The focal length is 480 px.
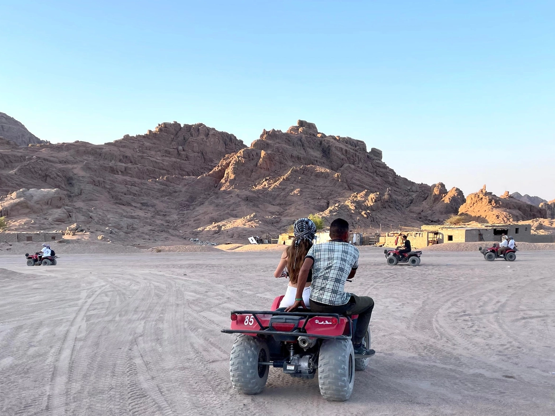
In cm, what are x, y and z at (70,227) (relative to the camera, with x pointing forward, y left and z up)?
(5753, 2528, -235)

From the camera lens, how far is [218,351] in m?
7.30

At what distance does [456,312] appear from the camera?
1082 centimetres

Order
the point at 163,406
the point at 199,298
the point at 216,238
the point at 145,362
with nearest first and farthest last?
1. the point at 163,406
2. the point at 145,362
3. the point at 199,298
4. the point at 216,238

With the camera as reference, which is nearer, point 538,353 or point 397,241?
point 538,353

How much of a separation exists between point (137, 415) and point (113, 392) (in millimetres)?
816

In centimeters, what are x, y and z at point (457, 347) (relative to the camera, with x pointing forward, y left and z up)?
(761, -284, -220)

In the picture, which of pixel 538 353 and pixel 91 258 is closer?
pixel 538 353

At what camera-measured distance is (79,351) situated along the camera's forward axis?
7326mm

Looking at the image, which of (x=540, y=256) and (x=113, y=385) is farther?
(x=540, y=256)

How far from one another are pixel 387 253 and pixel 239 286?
11825mm

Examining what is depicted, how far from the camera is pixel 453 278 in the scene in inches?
696

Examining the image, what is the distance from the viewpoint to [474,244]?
41.3 metres

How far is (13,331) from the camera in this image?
349 inches

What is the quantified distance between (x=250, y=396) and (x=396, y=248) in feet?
68.8

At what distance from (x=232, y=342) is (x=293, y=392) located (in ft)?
8.36

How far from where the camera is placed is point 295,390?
5562 millimetres

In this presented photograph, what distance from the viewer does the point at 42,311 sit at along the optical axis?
11.2 meters

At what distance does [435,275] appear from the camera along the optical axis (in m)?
18.7

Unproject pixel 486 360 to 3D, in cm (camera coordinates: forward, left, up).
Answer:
(683, -295, -217)

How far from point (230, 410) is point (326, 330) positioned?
4.24 ft

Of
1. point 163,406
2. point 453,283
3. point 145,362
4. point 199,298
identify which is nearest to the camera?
point 163,406

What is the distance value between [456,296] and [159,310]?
26.0 feet
